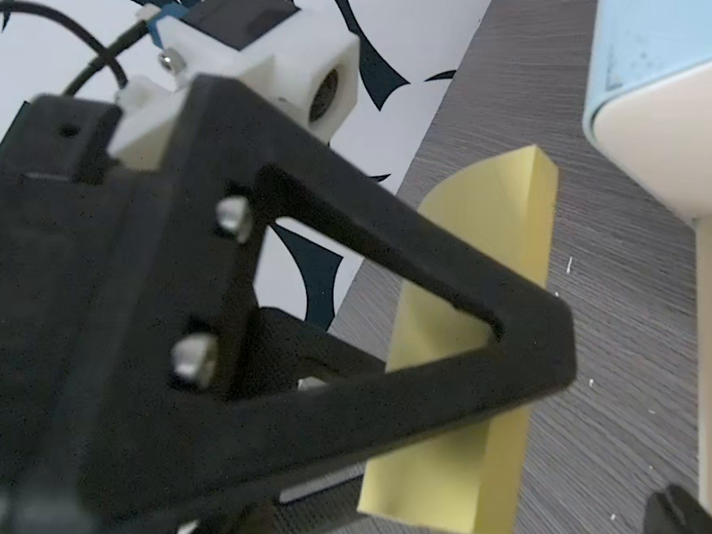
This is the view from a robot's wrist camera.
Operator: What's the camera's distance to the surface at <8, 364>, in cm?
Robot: Close to 7.9 cm.
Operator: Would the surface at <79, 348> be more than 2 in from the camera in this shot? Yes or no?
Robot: Yes
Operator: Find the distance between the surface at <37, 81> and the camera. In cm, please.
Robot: Roughly 47.7 cm from the viewpoint.
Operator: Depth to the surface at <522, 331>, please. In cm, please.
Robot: About 9.6 cm.
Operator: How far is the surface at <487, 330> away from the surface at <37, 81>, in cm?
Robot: My estimate is 48.4 cm.
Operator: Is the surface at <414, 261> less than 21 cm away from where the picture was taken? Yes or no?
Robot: Yes
